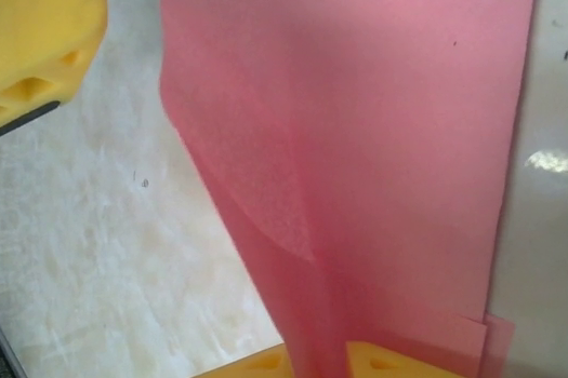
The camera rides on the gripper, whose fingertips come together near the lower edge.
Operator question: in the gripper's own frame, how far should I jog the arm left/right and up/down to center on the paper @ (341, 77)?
Move the gripper 0.4 cm to the right and 5.5 cm up.
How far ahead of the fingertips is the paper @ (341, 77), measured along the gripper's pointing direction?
Close to 3.4 cm.
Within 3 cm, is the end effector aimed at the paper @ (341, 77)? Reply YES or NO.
NO
